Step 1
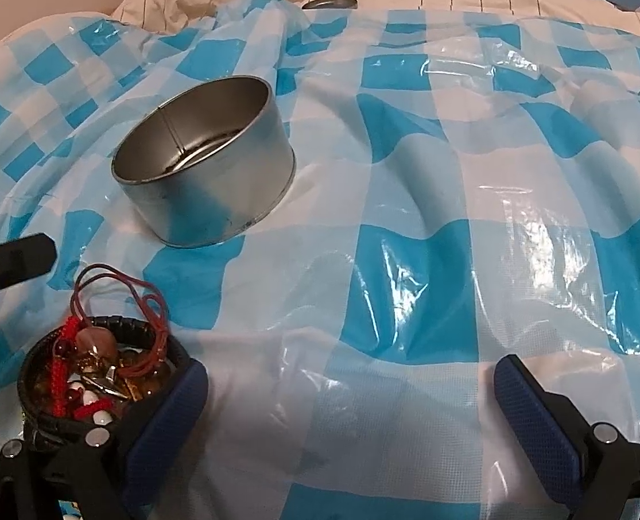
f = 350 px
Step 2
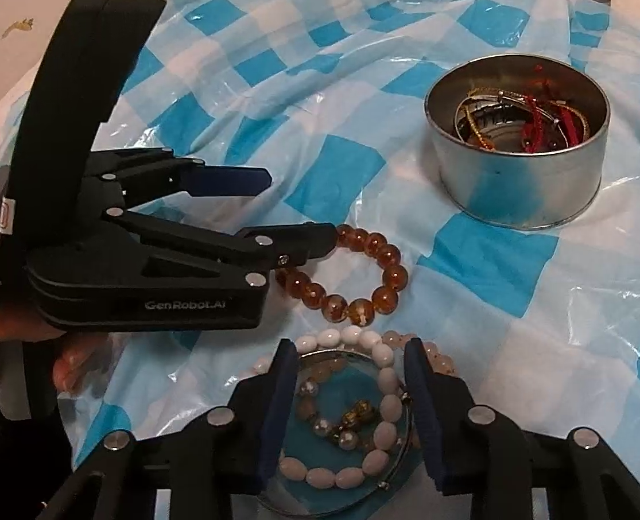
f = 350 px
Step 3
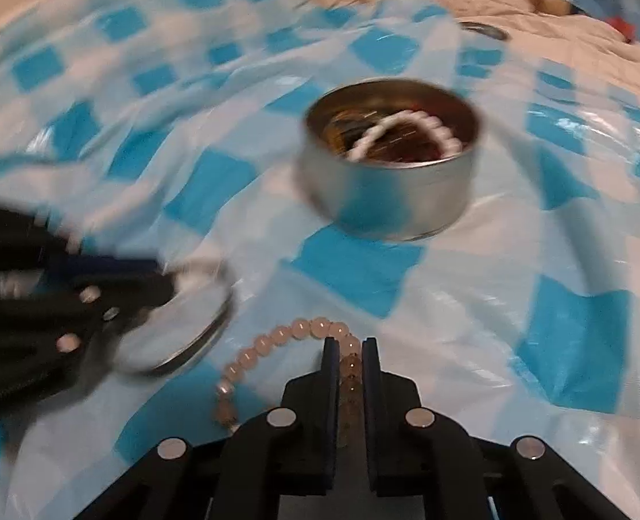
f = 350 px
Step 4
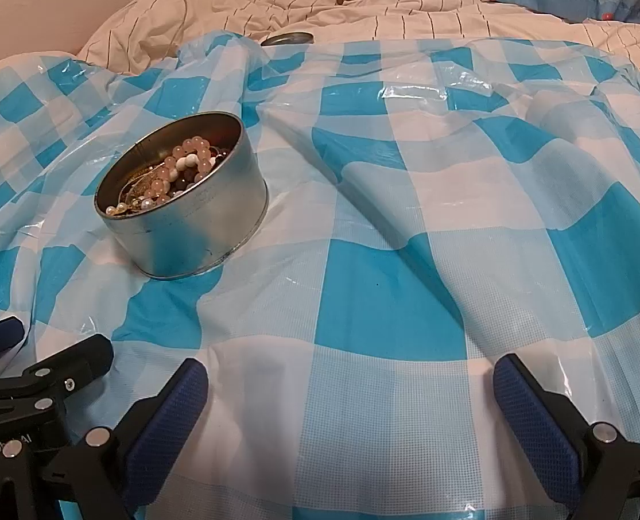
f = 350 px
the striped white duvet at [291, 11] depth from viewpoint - 27 inches
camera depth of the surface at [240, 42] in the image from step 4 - 14 inches
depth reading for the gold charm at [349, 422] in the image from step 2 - 5 inches
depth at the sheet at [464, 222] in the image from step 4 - 5 inches
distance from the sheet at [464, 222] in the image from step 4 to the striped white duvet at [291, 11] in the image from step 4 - 31 inches
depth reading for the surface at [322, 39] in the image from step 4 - 22 inches
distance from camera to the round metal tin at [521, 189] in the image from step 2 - 5 inches
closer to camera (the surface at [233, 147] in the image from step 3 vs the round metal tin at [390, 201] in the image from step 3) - the round metal tin at [390, 201] in the image from step 3
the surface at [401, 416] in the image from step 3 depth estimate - 3 inches
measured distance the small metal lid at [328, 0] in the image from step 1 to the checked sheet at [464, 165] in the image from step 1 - 23 inches
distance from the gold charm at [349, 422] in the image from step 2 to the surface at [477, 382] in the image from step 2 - 2 inches
